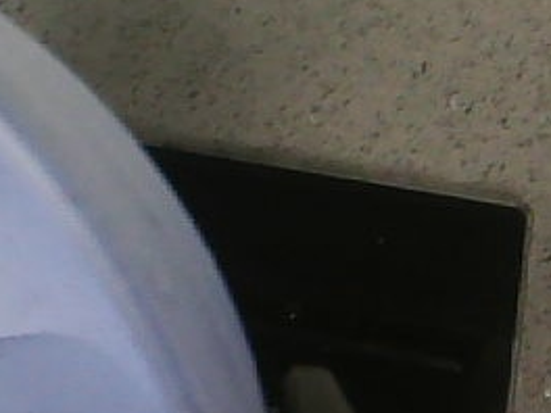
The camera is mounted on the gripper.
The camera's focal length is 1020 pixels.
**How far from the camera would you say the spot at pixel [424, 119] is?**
approx. 375 mm

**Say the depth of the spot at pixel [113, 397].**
approx. 125 mm

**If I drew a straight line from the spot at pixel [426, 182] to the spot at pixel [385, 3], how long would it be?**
approx. 76 mm

